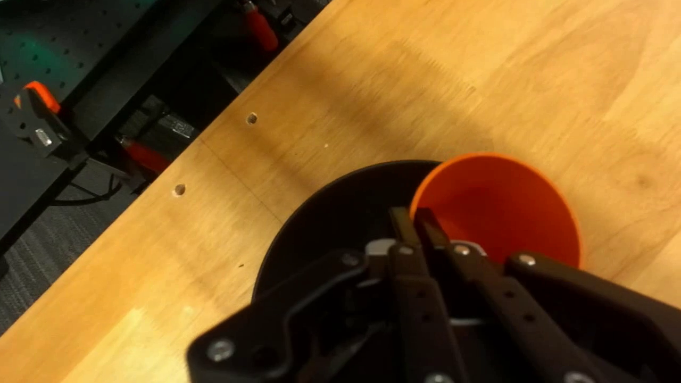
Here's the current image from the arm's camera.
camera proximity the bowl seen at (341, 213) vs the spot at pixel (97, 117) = bowl seen at (341, 213)
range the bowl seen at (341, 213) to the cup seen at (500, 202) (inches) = 3.4
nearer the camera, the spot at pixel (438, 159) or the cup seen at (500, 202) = cup seen at (500, 202)
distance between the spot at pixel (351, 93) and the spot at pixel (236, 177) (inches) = 4.5
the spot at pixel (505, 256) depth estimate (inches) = 8.1
